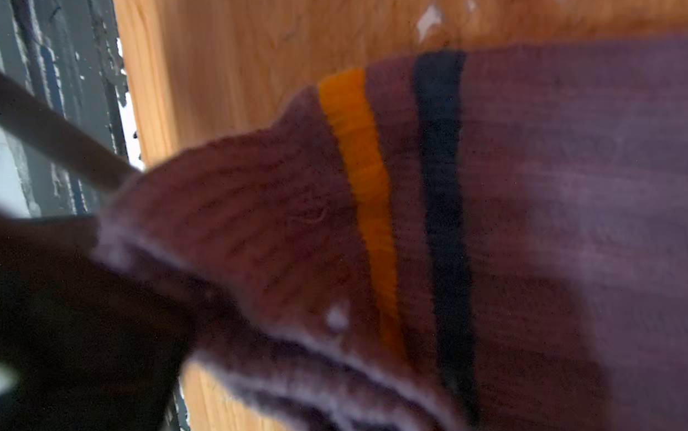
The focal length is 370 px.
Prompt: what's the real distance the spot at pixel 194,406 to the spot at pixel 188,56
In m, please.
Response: 0.133

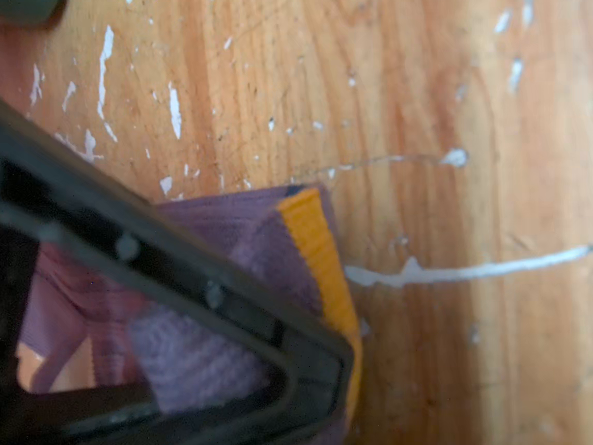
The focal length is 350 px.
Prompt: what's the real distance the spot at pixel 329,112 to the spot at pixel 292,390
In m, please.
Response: 0.059

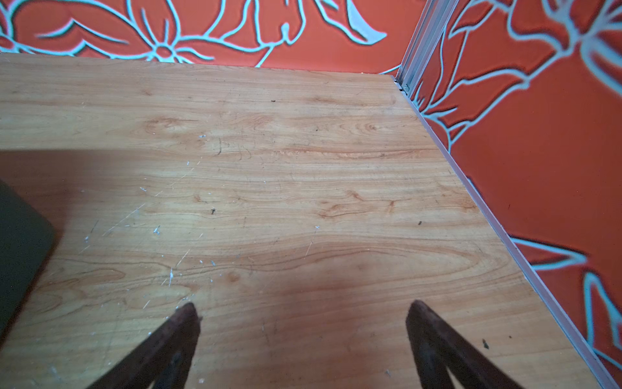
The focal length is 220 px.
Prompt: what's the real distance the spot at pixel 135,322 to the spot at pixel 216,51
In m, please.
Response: 0.395

